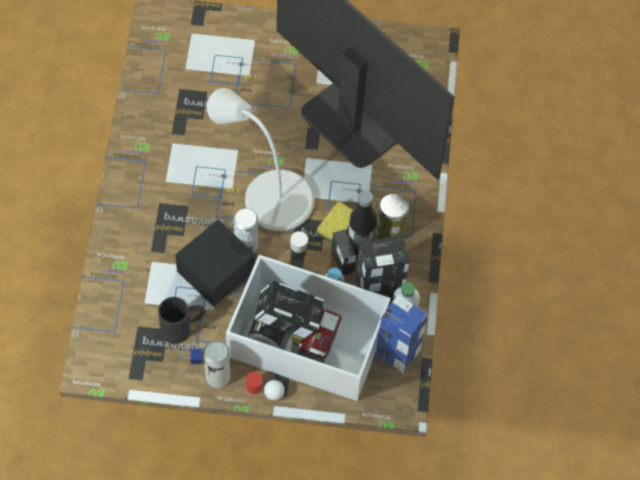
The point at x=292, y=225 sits 3.88 m from the camera.
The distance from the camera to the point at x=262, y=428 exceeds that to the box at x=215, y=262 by 0.69 m.
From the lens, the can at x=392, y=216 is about 3.77 m away.
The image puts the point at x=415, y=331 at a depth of 3.58 m.
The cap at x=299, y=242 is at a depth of 3.84 m.
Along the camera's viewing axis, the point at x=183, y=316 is 3.75 m out.
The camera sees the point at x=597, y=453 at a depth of 4.43 m.
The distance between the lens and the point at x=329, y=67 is 3.95 m.
